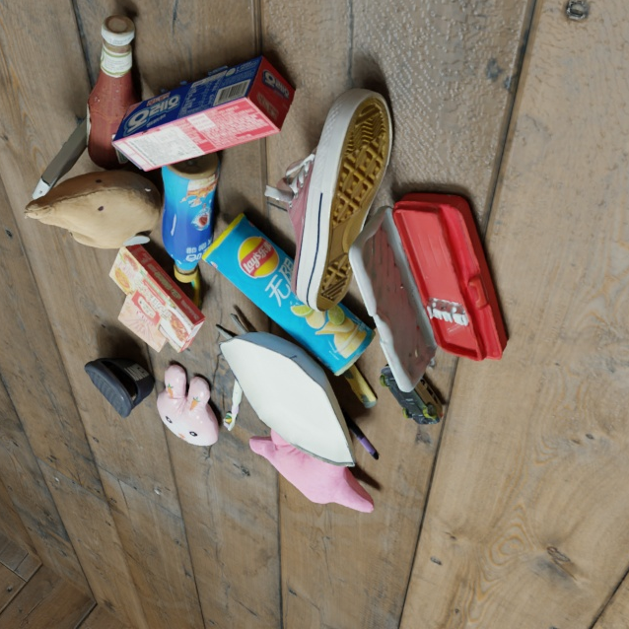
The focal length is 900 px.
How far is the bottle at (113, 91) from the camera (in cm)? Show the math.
Opposite edges: (128, 17), (100, 167)
Physical size: about 17.1 cm
Size in the image = sqrt((128 - 100)^2 + (167 - 17)^2) = 153 px
Depth = focal length * physical size / size in the image = 900 * 17.1 / 153 = 100.6 cm
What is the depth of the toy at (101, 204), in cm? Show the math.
Opposite edges: (24, 210), (162, 210)
Physical size: about 16.5 cm
Size in the image = 162 - 24 = 138 px
Depth = focal length * physical size / size in the image = 900 * 16.5 / 138 = 107.6 cm
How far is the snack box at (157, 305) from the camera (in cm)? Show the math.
Opposite edges: (113, 263), (188, 347)
Physical size: about 15.5 cm
Size in the image = sqrt((188 - 113)^2 + (347 - 263)^2) = 113 px
Depth = focal length * physical size / size in the image = 900 * 15.5 / 113 = 123.5 cm
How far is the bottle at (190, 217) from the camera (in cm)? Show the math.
Opposite edges: (189, 159), (189, 282)
Physical size: about 14.7 cm
Size in the image = 282 - 159 = 123 px
Depth = focal length * physical size / size in the image = 900 * 14.7 / 123 = 107.6 cm
